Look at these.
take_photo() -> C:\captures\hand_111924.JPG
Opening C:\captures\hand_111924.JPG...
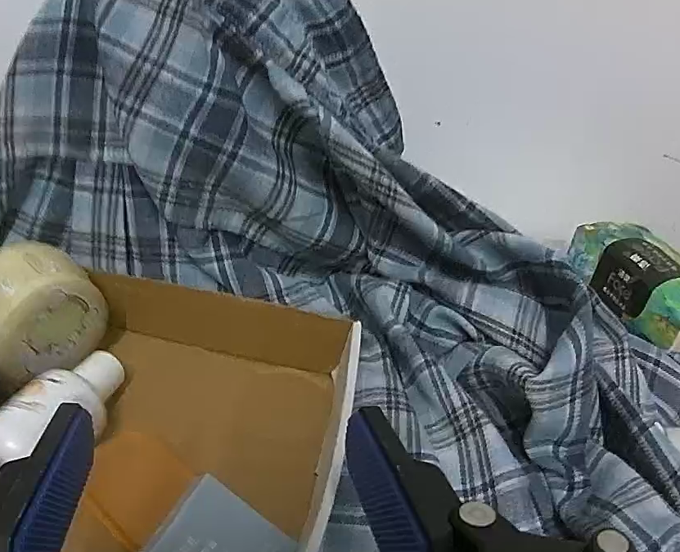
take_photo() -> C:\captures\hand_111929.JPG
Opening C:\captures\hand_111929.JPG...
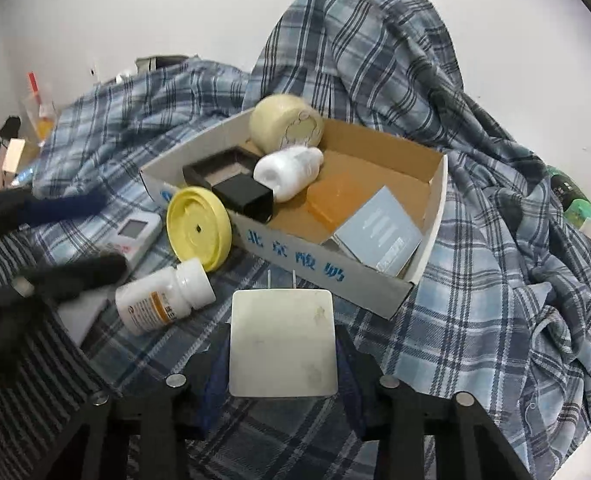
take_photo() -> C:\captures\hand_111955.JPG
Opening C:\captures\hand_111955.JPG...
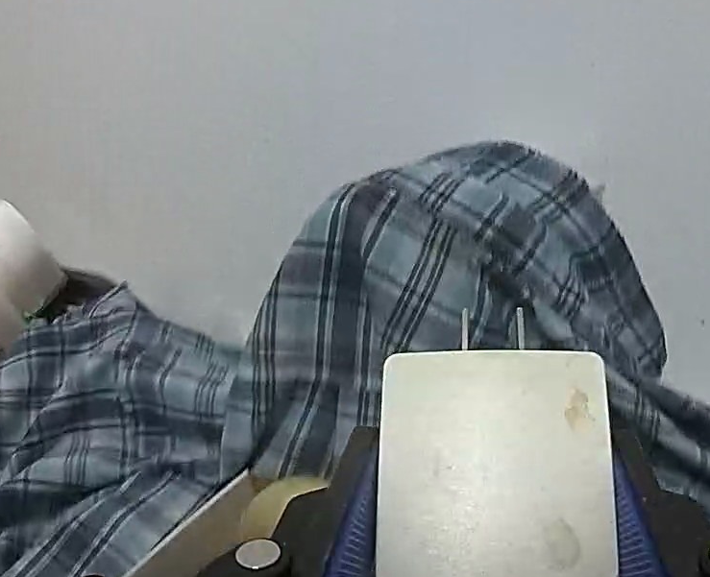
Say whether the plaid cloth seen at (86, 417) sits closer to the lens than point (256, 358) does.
No.

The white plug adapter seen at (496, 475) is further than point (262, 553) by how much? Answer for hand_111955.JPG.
Approx. 2.1 centimetres.

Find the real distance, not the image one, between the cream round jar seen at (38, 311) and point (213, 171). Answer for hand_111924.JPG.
Approx. 12.6 centimetres.

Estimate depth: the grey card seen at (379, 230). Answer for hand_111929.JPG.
Approx. 16.1 centimetres.

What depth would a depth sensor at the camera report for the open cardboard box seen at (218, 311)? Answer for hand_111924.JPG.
Approx. 26.2 centimetres.

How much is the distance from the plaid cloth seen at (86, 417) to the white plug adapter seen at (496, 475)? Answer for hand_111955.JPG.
Approx. 41.7 centimetres.

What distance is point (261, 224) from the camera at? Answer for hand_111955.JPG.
Approx. 54.9 centimetres.

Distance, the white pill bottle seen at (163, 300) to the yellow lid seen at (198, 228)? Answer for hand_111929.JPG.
Approx. 6.0 centimetres.

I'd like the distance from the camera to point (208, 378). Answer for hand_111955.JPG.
Approx. 45.5 centimetres.

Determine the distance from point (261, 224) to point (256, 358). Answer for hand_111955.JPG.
Approx. 20.7 centimetres.

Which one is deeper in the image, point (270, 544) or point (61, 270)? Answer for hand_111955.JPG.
Point (61, 270).

